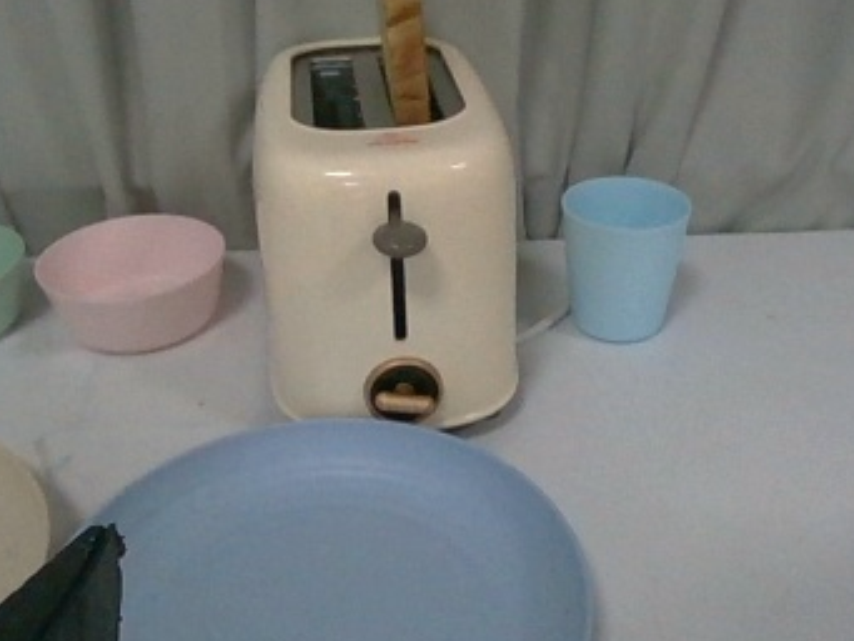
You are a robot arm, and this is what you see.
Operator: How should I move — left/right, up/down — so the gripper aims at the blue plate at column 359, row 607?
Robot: left: 29 mm, then down: 260 mm
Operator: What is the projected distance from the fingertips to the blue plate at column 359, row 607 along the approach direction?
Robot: 234 mm
